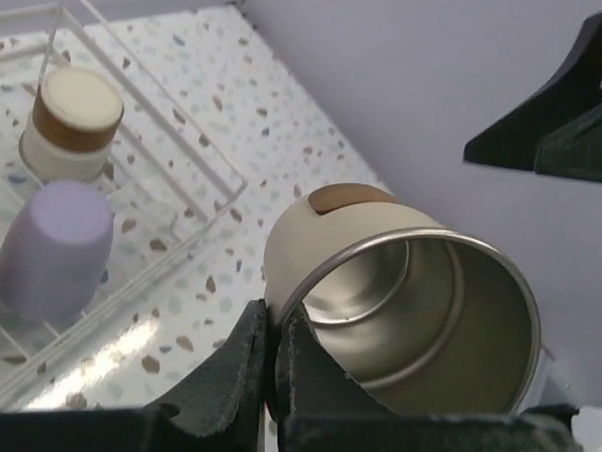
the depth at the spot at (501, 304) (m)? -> Roughly 0.147 m.
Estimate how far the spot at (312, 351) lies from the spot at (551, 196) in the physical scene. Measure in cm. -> That's roughly 71.9 cm.
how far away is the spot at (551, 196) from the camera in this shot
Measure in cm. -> Depth: 71.2 cm.
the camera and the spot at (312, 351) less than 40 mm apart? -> Nope
